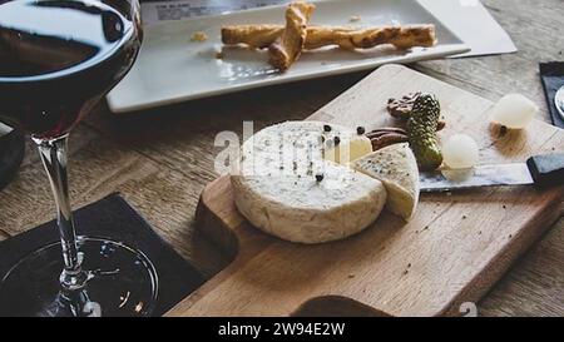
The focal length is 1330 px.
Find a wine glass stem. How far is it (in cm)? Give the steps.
Position in the image: (63, 209)
Edges: (52, 139), (75, 290)
Size in the image = √((75 - 52)² + (290 - 139)²) = 153 px
Physical size ≈ 9.4 cm
Depth = focal length × physical size / size in the image = 1330 × 9.4 / 153 = 81.7 cm
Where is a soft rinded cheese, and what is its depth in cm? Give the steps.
Position in the image: (303, 184)
Edges: (242, 159), (379, 214)
Size in the image = √((379 - 242)² + (214 - 159)²) = 148 px
Physical size ≈ 9.5 cm
Depth = focal length × physical size / size in the image = 1330 × 9.5 / 148 = 85.4 cm
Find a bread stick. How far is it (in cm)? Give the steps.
Position in the image: (335, 36)
Edges: (222, 36), (435, 36)
Size in the image = 435 - 222 = 213 px
Physical size ≈ 16.9 cm
Depth = focal length × physical size / size in the image = 1330 × 16.9 / 213 = 105.5 cm
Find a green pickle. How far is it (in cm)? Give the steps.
Position in the image: (425, 132)
Edges: (424, 94), (426, 169)
Size in the image = √((426 - 424)² + (169 - 94)²) = 75 px
Physical size ≈ 5.2 cm
Depth = focal length × physical size / size in the image = 1330 × 5.2 / 75 = 92.2 cm
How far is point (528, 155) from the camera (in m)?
0.926
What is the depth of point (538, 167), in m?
0.895
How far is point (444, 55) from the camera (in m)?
1.038
